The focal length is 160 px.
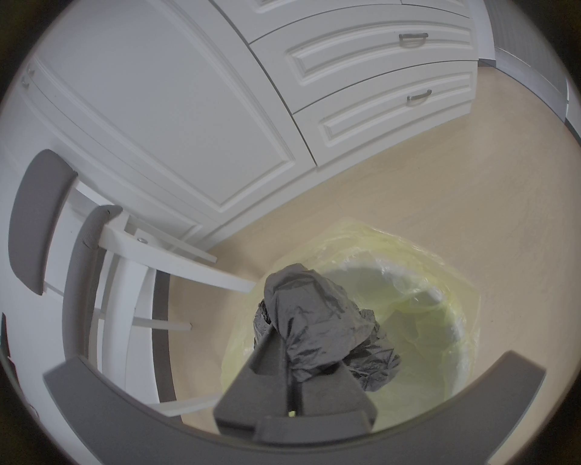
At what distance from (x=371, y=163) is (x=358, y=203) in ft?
0.556

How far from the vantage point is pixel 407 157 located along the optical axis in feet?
1.365

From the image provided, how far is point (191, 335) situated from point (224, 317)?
239mm

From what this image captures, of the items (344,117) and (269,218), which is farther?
(269,218)

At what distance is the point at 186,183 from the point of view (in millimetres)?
391

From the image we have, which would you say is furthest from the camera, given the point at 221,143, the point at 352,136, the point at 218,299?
the point at 218,299

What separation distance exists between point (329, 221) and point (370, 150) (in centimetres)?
28.9

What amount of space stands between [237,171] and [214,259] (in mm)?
401

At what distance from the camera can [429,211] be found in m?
0.330

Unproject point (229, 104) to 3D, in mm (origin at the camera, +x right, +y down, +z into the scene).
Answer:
(-130, -274, 265)

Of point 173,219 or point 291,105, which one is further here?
point 173,219

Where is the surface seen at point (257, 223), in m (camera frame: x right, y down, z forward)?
(-0.126, -0.033, 0.608)

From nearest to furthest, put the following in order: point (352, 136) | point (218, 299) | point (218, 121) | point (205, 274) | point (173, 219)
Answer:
point (205, 274) → point (218, 121) → point (352, 136) → point (173, 219) → point (218, 299)

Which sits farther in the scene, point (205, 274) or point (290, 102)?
point (290, 102)

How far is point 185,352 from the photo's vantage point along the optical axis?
505mm

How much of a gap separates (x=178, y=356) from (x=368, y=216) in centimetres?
97.7

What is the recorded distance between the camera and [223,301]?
20.75 inches

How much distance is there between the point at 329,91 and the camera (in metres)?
0.284

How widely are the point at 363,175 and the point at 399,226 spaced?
20.9 cm

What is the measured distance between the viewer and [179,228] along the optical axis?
51.9 cm

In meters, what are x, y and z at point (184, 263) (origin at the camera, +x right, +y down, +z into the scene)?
(-0.152, 0.045, 0.198)

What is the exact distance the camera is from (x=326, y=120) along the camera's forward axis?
1.134 ft

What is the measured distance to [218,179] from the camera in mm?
414
